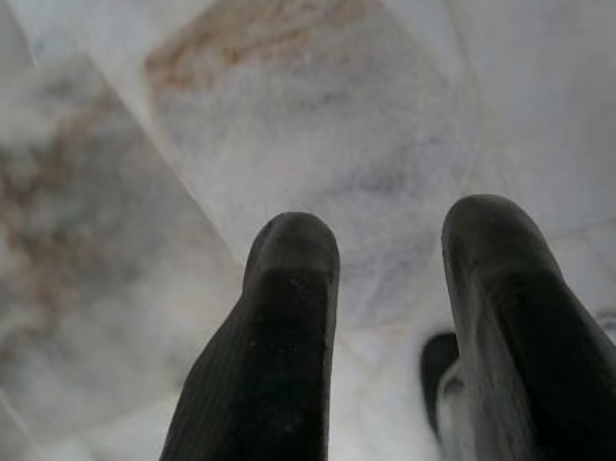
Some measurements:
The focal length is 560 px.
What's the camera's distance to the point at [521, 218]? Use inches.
Approximately 3.5 in.
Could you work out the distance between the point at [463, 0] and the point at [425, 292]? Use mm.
Approximately 338 mm.
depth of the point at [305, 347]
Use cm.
Approximately 6.3 cm.
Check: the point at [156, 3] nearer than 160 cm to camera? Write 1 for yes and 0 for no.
1
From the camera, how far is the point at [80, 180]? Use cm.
Approximately 67.1 cm.
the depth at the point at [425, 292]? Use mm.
Approximately 613 mm.
